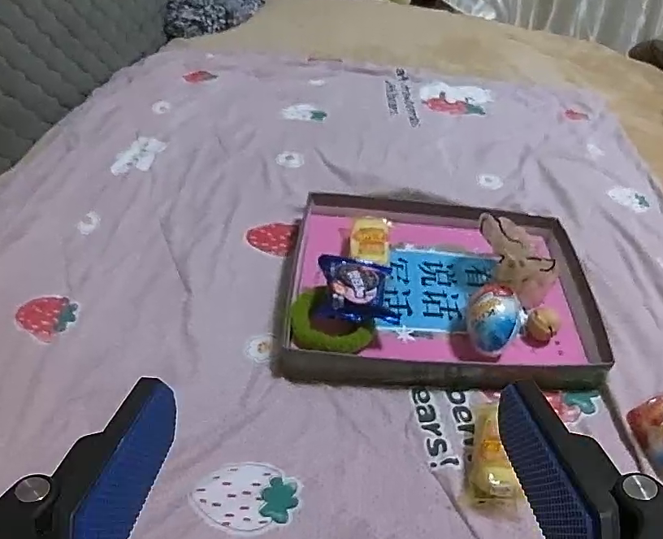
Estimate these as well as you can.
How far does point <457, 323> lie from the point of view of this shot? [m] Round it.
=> 0.47
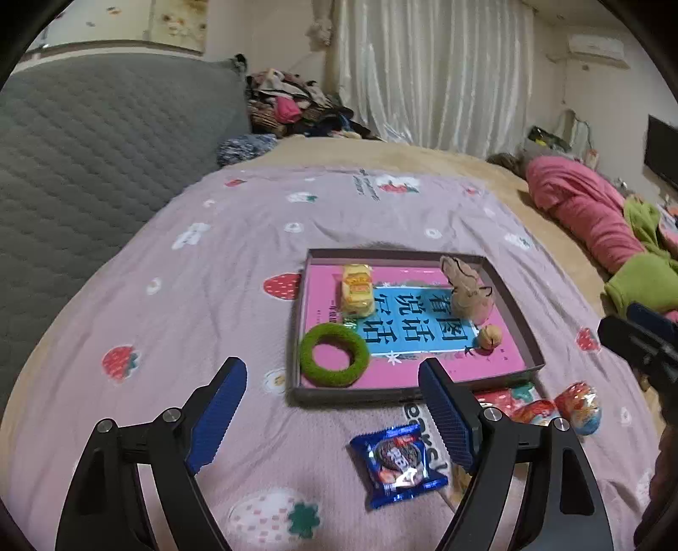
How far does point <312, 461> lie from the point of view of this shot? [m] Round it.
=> 0.20
